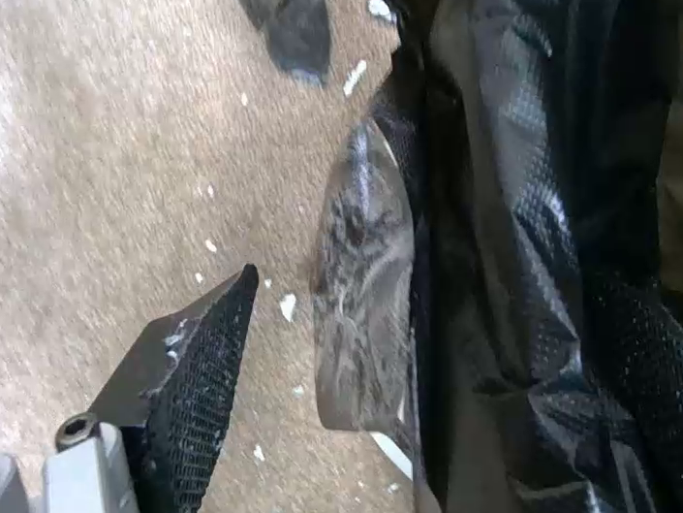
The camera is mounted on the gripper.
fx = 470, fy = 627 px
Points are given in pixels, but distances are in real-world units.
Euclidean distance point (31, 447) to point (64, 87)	17.0 cm
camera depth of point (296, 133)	35.8 cm
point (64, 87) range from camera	32.4 cm
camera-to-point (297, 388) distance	33.7 cm
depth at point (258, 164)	34.9 cm
